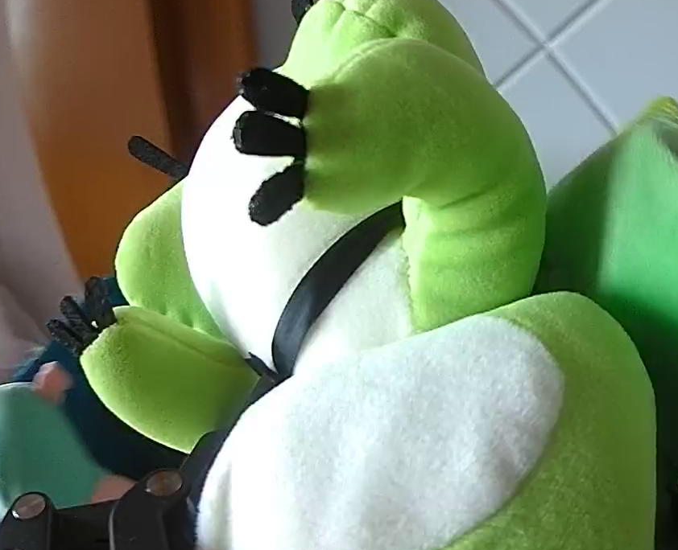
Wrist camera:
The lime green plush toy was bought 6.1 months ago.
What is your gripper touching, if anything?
It appears to be touching the green and white plush toy
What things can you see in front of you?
A lime green and white plush toy, a black strap, a green object behind it, a tiled wall, black jointed hardware
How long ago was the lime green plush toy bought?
6.1 months ago
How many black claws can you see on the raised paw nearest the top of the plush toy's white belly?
Three
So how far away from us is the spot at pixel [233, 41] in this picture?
Its depth is about 623 mm.
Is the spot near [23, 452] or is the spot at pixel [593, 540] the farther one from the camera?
The farther one is the spot near [23, 452].
